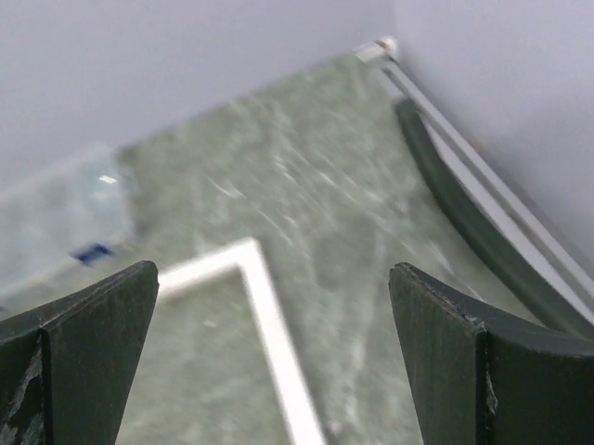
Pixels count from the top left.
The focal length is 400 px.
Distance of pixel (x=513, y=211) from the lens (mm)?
It's about 374 millimetres away.
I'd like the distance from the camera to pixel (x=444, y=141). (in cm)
That's 43.1 centimetres.
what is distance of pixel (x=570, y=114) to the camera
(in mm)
It's about 299 millimetres away.
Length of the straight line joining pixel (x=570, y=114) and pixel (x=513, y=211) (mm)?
I get 103 millimetres.
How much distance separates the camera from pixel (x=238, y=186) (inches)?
Around 16.9 inches.
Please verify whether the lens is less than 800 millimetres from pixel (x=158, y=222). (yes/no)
Yes
